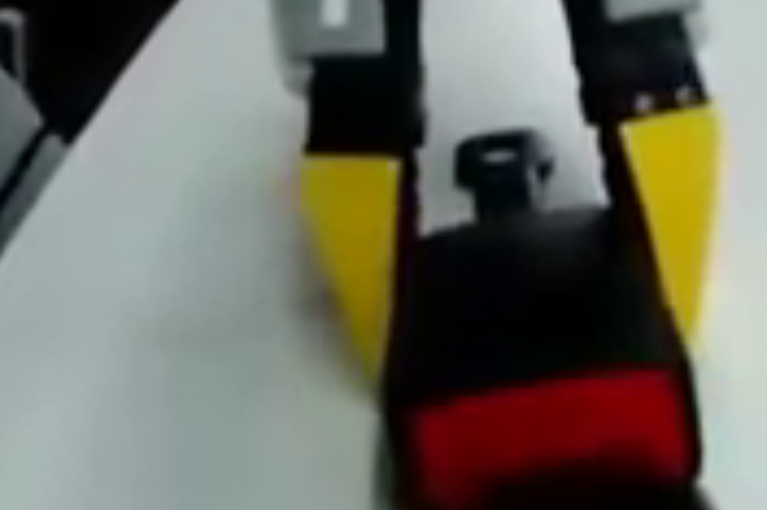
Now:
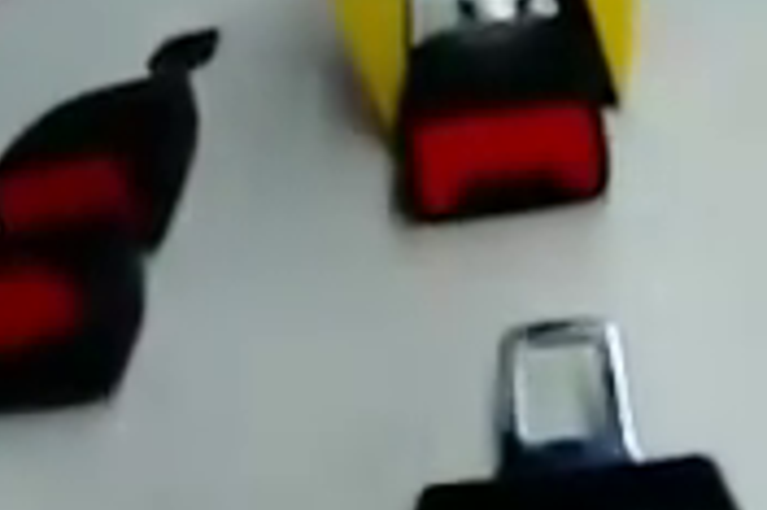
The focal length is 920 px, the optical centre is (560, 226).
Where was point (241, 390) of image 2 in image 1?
out of view
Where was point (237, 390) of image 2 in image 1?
out of view
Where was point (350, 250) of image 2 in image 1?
out of view
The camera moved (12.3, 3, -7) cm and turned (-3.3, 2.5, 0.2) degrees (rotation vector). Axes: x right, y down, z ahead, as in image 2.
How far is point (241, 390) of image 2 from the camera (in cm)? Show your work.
Same point in image 1: out of view, so can't triangulate
Depth by eye: about 18.1 cm
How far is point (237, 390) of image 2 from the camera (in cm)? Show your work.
Same point in image 1: out of view, so can't triangulate
Depth by eye: about 18.1 cm
